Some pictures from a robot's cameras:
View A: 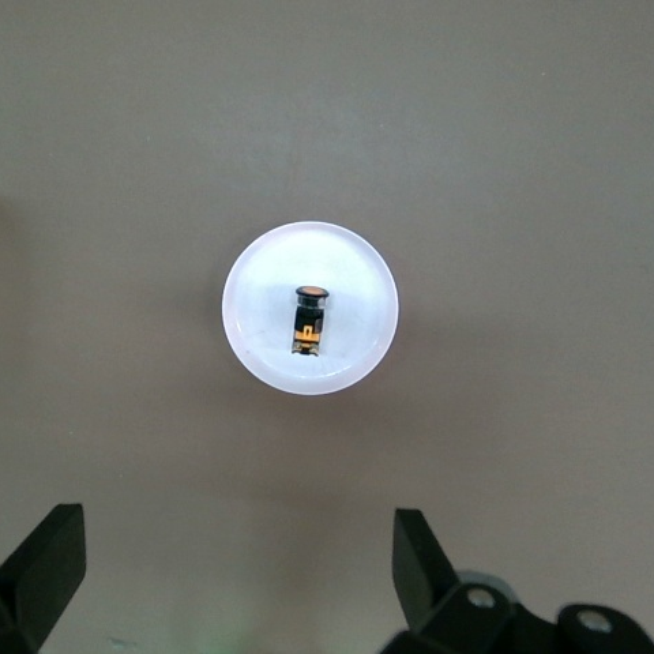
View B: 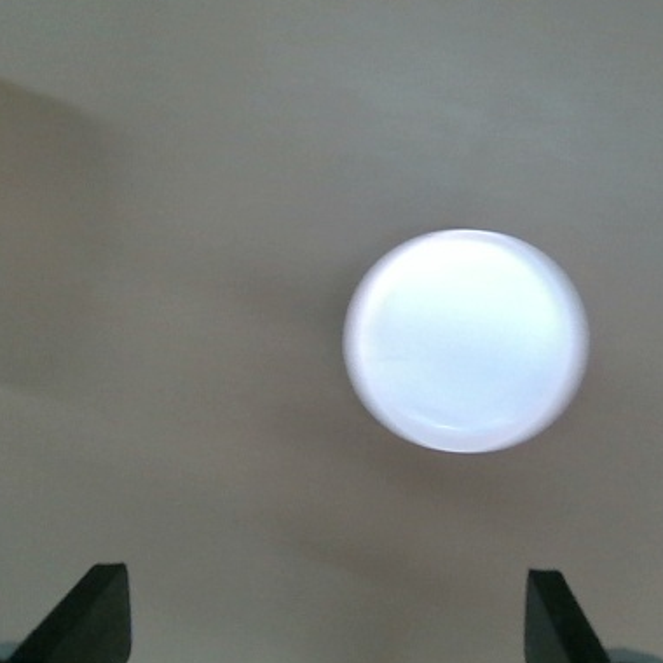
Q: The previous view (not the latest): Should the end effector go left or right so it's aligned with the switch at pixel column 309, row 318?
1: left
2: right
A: 2: right
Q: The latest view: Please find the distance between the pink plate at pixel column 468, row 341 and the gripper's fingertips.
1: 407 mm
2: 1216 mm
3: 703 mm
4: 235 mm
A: 1: 407 mm
